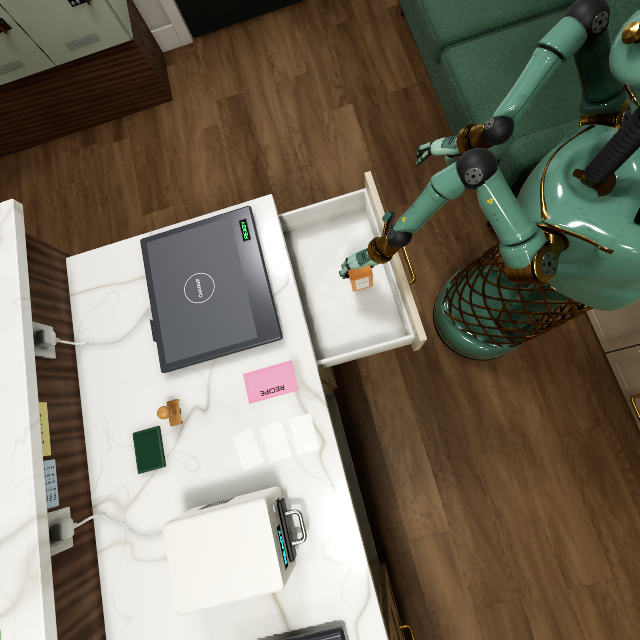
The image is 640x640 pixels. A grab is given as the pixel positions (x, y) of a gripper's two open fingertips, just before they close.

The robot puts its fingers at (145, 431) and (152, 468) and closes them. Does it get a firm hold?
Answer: No

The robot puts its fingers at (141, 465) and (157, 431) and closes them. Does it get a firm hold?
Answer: No

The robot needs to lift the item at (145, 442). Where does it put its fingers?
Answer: [[132, 454], [166, 444]]

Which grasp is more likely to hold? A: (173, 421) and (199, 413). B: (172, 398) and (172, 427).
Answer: B

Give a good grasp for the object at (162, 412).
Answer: [[167, 423], [169, 402]]

